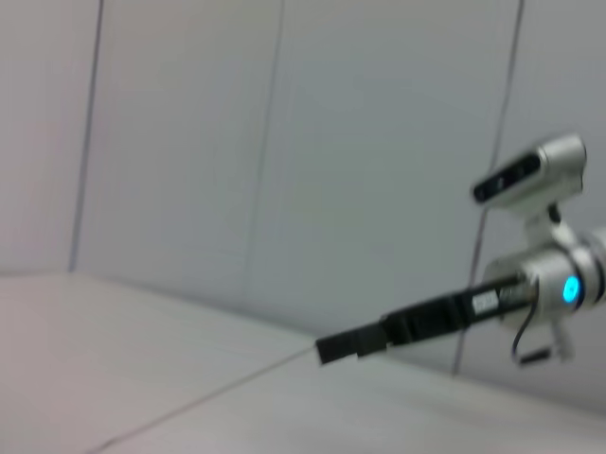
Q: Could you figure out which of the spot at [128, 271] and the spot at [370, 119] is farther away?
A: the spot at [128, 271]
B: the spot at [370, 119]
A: A
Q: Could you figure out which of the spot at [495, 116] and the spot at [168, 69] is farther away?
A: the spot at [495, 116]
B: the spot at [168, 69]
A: B
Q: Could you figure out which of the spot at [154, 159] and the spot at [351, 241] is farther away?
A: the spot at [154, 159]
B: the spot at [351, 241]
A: A
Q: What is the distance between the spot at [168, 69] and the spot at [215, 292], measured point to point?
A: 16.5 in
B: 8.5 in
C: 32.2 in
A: A
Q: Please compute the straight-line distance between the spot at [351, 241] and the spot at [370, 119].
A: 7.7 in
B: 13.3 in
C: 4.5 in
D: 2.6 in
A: A
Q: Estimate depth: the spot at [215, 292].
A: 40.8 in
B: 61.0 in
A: A
